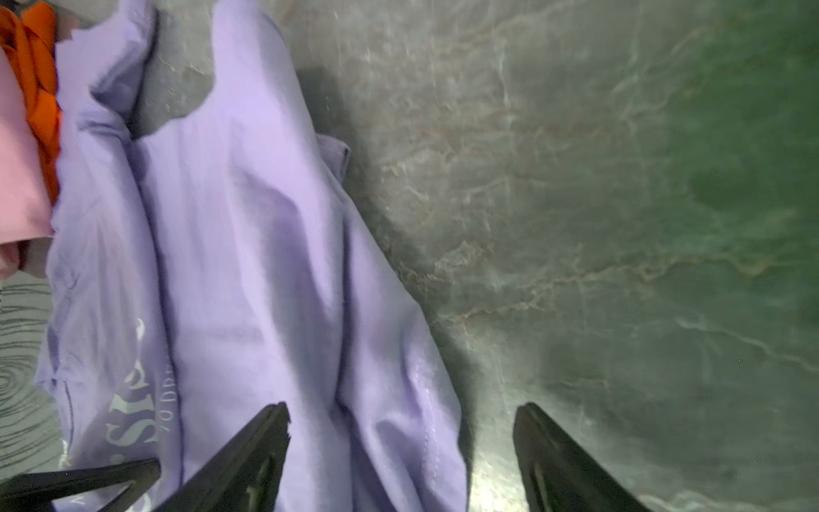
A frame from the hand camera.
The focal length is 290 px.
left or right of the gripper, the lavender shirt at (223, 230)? Left
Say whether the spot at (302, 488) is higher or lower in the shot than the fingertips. Lower
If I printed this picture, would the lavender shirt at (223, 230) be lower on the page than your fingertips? No
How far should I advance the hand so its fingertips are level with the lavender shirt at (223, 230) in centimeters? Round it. Around 11 centimetres
